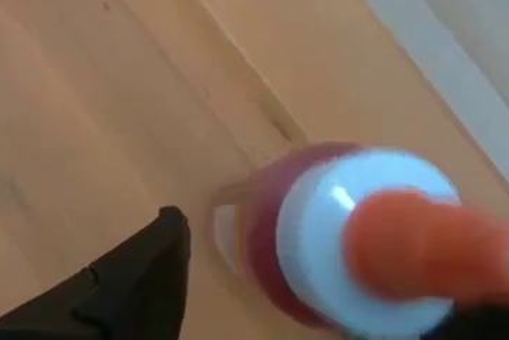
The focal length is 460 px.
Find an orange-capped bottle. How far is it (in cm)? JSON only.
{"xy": [349, 232], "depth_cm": 6.6}
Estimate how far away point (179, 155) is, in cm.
16.0
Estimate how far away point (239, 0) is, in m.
0.17
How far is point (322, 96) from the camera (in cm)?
17.3
